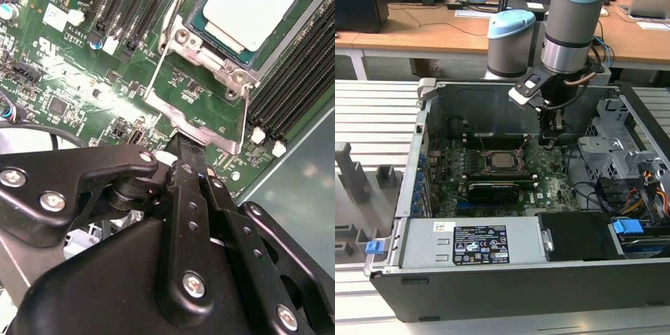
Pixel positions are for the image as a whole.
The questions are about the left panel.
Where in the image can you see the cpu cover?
(183,124)

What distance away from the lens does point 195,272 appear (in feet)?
0.217

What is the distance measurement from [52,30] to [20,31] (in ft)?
0.067

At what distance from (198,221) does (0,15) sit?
0.167m

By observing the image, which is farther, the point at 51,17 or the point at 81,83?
the point at 81,83

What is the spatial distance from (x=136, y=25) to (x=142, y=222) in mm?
136

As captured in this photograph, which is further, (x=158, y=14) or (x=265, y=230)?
(x=158, y=14)

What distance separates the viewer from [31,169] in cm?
7.6

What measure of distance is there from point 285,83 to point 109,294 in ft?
0.602

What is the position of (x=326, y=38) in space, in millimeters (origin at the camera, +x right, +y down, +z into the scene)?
(102, -83, 176)

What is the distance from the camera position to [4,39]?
17.4 cm

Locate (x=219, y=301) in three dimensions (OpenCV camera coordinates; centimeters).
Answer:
(1.3, 3.3, 6.9)

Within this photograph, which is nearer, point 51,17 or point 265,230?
point 265,230

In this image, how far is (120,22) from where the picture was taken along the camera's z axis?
6.61 inches

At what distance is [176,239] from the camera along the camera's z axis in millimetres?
74

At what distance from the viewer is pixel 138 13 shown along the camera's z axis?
0.167m

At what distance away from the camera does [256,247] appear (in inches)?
3.43

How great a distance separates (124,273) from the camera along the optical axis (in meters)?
0.064
